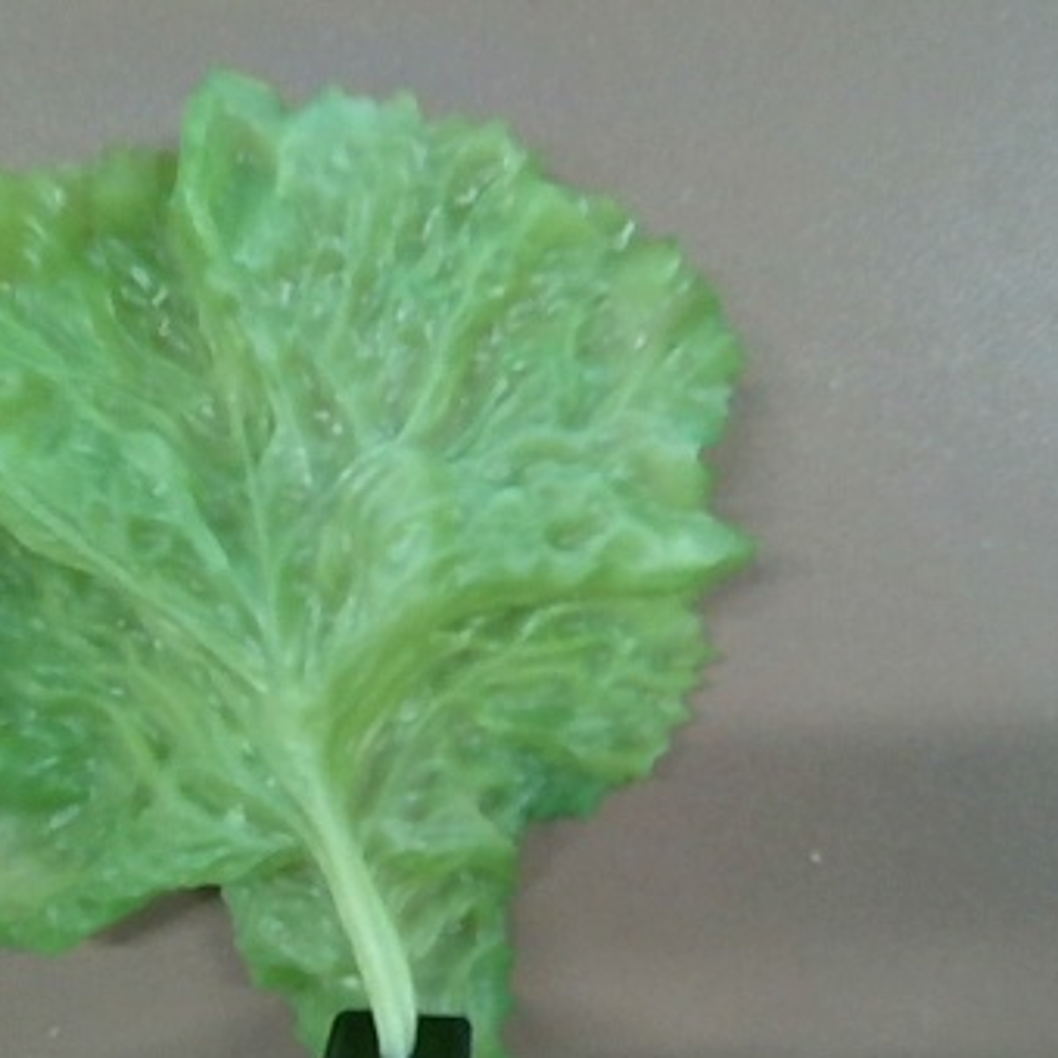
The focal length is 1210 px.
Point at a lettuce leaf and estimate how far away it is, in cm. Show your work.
Pixel: (309, 415)
Edge pixels: (110, 922), (385, 105)
Span in the image = sqrt((385 - 110)**2 + (922 - 105)**2) = 862 px
Real span ~ 11.3 cm
Distance = focal length * real span / span in the image = 1210 * 11.3 / 862 = 15.9 cm
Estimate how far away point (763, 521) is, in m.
0.168
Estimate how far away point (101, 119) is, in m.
0.163
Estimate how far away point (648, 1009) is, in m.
0.172
